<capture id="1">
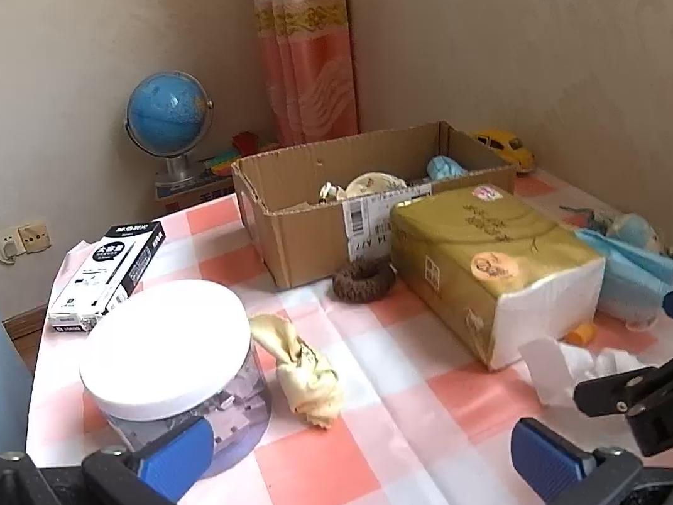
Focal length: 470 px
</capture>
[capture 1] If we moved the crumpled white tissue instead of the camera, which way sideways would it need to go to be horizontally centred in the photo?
left
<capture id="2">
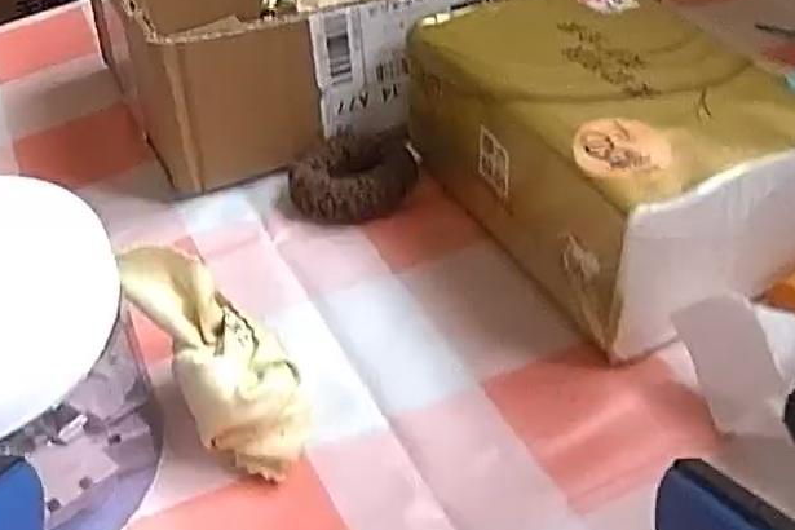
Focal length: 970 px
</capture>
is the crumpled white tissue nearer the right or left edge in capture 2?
right
